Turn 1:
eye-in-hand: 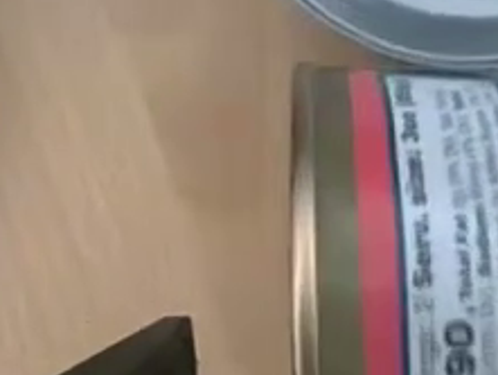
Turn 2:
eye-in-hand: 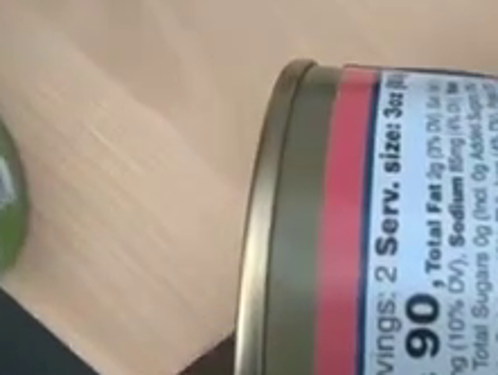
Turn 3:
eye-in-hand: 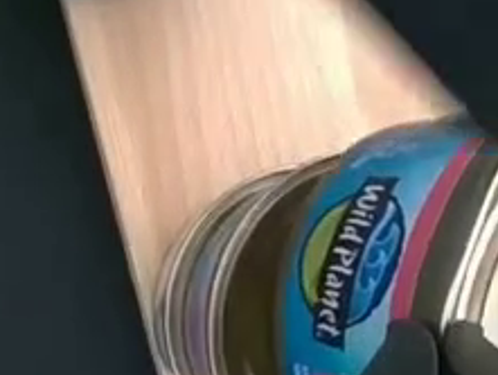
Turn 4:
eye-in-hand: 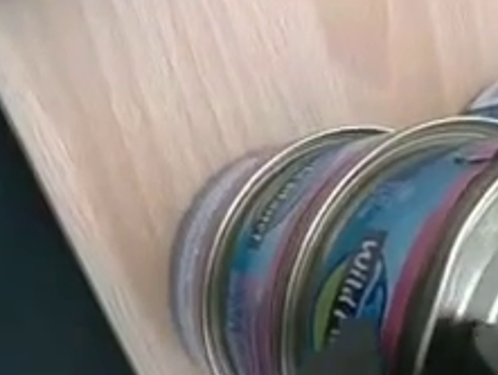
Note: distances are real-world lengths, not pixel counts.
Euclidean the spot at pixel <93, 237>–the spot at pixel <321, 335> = 3.8 inches
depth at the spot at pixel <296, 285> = 5.2 inches
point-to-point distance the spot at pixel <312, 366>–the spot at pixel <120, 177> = 4.9 inches
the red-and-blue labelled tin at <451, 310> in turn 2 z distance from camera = 2.7 inches
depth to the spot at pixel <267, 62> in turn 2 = 7.8 inches
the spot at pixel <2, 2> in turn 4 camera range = 7.4 inches
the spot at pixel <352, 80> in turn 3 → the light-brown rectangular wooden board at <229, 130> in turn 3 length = 2.0 inches
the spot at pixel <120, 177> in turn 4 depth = 7.9 inches
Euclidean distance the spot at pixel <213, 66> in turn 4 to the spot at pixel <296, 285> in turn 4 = 3.7 inches
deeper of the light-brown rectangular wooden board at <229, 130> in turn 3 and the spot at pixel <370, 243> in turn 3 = the light-brown rectangular wooden board at <229, 130> in turn 3
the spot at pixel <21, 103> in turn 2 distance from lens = 9.2 inches
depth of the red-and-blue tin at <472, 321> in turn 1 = 3.3 inches
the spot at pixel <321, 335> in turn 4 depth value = 4.7 inches
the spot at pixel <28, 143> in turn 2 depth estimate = 9.4 inches
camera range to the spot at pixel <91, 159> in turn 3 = 11.1 inches
